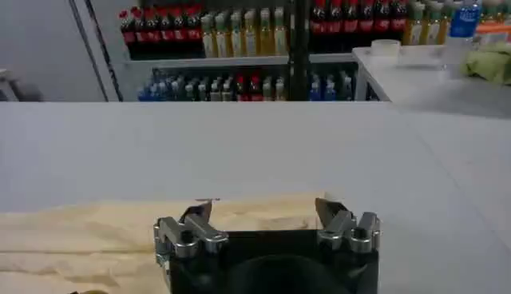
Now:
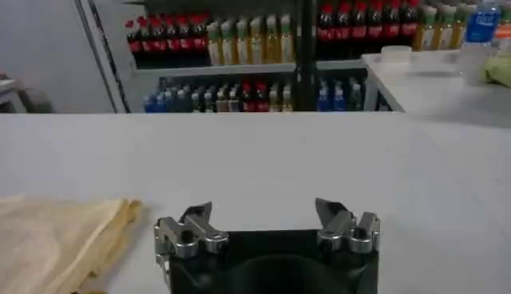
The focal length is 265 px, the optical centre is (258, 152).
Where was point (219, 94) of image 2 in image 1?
[213, 86]
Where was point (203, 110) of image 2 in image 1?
[196, 101]
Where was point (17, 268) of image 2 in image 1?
[34, 239]
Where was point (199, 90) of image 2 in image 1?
[193, 82]
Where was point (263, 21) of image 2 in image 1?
[256, 14]
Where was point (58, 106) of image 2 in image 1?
[48, 96]
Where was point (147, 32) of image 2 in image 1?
[141, 23]
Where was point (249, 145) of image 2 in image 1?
[245, 131]
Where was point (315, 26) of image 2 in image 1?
[308, 20]
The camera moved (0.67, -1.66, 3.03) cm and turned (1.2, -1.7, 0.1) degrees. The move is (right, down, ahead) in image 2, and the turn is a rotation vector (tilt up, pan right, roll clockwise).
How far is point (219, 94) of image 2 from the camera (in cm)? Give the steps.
Match in image 1: (213, 86)
Lens distortion: small
With the camera's turn undone = (213, 86) rotated by (-1.2, 1.7, -0.1) degrees = (221, 92)
Shift in x = 221 - 219 = 2 px, too small to triangulate
Depth ≈ 142.2 cm
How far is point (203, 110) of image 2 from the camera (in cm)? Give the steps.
Match in image 1: (196, 101)
Lens distortion: small
With the camera's turn undone = (196, 101) rotated by (-1.2, 1.7, -0.1) degrees = (204, 107)
Shift in y = 107 - 110 = -3 px, too small to triangulate
Depth ≈ 148.9 cm
